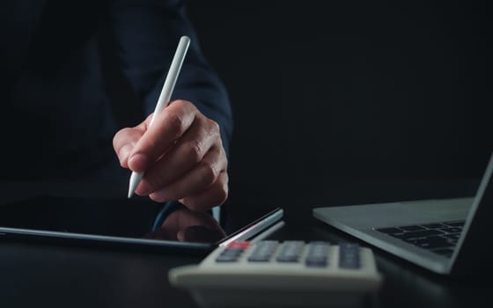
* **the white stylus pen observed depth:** 707 millimeters
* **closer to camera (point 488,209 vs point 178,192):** point 488,209
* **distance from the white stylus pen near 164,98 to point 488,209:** 320 millimeters
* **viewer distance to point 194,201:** 725 millimeters
